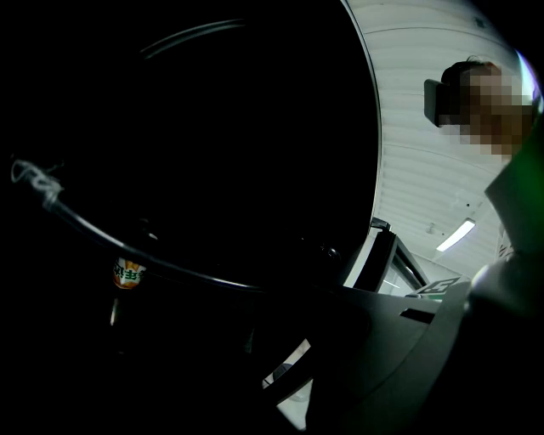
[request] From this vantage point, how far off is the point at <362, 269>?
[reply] 206 mm
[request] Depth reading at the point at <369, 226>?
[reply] 192 mm
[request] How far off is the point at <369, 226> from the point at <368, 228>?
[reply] 3 mm
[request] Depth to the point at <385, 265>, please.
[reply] 180 mm
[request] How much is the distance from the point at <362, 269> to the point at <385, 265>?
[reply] 44 mm
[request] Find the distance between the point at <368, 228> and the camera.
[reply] 193 mm
